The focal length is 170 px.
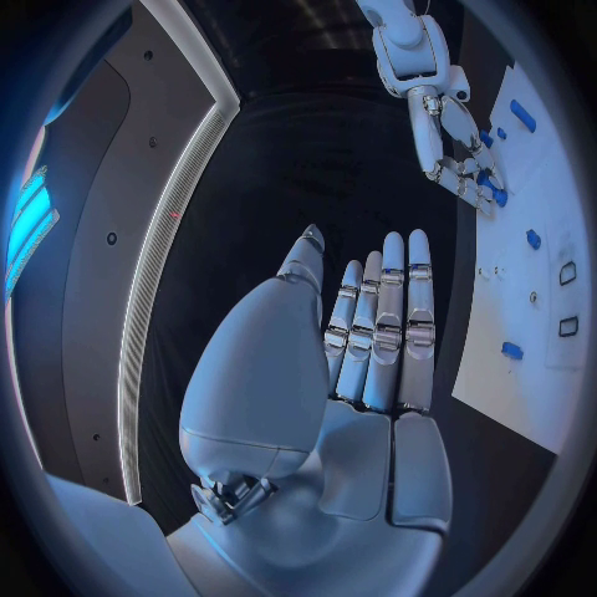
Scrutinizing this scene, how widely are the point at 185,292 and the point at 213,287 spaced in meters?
0.24

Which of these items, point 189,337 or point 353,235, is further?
point 189,337

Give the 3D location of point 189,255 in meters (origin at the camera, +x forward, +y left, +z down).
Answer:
(0.886, 0.681, -0.214)

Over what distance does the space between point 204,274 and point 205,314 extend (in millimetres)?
177

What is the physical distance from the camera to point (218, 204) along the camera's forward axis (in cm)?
87.9

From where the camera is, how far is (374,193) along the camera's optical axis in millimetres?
599

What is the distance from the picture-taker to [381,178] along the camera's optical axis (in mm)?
599

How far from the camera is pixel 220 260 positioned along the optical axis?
0.79 m

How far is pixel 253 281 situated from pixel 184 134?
1095 mm

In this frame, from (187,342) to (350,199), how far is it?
0.98 meters

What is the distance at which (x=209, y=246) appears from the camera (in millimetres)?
837

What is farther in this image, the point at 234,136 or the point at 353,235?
the point at 234,136

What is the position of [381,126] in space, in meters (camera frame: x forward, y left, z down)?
(0.632, -0.411, -0.713)

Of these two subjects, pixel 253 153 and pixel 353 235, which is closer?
pixel 353 235

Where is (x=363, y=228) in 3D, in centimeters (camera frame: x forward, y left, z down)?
(59.7, -23.9, -21.7)

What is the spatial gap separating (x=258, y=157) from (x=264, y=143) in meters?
0.10

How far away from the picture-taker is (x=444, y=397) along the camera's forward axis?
0.700ft

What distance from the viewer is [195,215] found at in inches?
37.06

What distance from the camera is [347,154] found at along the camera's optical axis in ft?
2.17

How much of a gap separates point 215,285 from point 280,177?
539 millimetres

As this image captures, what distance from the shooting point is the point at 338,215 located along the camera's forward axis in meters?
0.63
